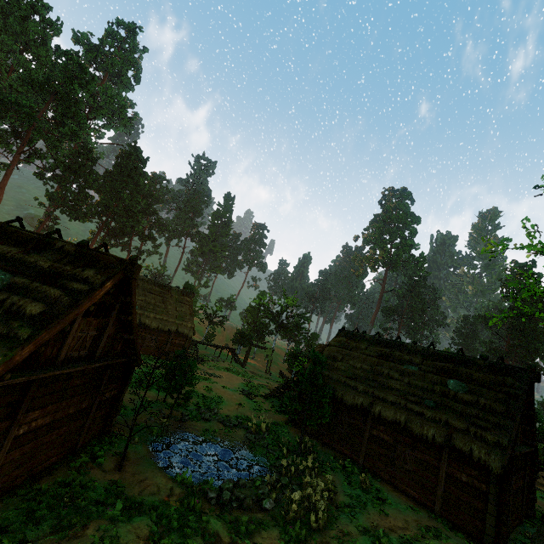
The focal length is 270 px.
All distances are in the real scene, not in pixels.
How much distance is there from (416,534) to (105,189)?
196 ft

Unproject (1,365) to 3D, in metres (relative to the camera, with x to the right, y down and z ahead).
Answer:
(-6.48, 2.25, 6.51)

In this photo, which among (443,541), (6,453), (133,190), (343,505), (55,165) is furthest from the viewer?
(133,190)

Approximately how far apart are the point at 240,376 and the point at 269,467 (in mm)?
16362

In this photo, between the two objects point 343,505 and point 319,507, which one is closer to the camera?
point 319,507

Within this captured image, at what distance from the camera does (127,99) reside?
64812mm

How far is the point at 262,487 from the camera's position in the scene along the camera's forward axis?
11812 mm

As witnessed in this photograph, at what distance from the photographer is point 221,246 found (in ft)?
235

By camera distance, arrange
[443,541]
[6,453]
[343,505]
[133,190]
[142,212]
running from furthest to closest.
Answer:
[142,212] > [133,190] > [343,505] > [443,541] > [6,453]

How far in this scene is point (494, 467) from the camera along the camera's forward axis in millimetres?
11562

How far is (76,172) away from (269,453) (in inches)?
1970

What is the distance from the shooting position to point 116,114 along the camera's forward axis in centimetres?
5450

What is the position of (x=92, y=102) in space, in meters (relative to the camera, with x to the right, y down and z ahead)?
(-36.15, -34.09, 54.69)

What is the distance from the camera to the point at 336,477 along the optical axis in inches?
573

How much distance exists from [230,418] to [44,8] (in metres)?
77.1

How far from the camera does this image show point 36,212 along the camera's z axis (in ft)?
252

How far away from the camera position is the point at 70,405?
9.88m

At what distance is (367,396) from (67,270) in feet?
54.9

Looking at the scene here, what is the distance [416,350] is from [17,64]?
253ft

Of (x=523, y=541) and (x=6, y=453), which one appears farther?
(x=523, y=541)

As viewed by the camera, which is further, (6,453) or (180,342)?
(180,342)

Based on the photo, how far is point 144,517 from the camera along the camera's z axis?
8.60 metres

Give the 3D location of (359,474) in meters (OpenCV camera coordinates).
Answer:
(4.87, 11.22, 15.05)
